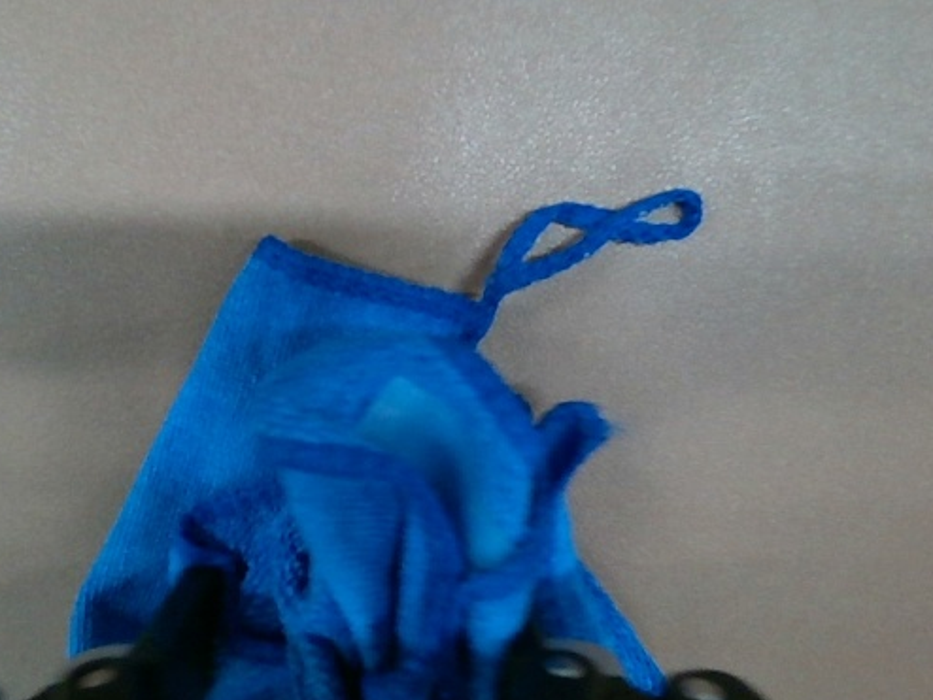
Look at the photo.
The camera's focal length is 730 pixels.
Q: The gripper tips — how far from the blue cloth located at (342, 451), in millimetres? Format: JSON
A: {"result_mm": 63}
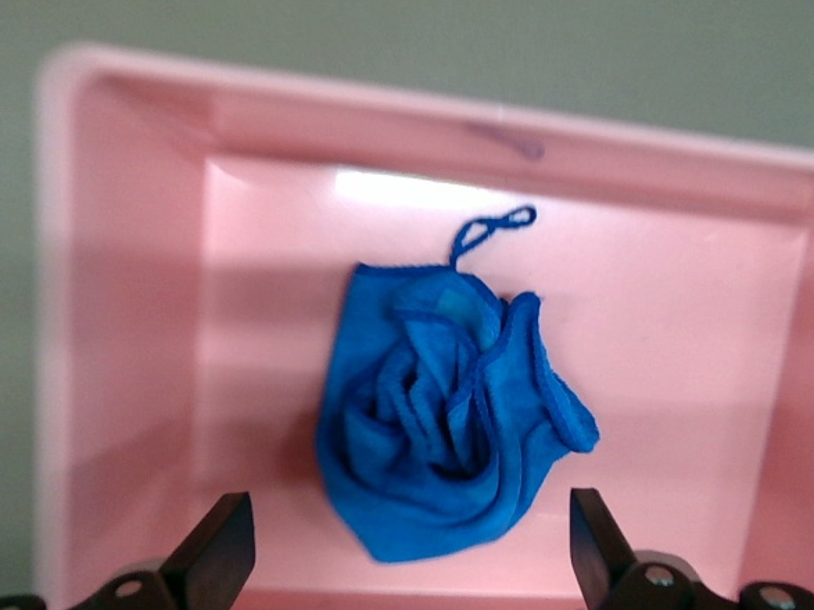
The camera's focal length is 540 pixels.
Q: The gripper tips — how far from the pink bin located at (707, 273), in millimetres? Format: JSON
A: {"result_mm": 196}
